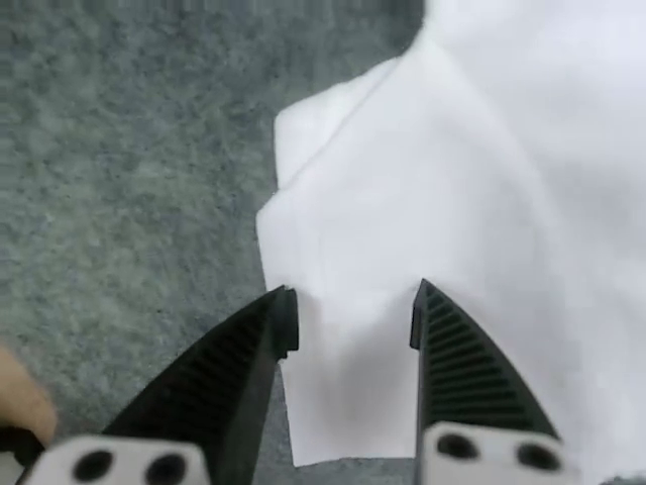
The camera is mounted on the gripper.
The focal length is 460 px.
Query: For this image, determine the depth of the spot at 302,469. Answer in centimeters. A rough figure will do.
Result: ~17 centimeters
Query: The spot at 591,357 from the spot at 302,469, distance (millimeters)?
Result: ~107 millimeters
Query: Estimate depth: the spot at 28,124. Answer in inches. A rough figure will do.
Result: ~4 inches
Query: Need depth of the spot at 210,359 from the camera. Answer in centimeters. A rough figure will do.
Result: ~10 centimeters
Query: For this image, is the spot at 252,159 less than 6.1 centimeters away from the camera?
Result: No
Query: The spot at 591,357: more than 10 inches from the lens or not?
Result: No
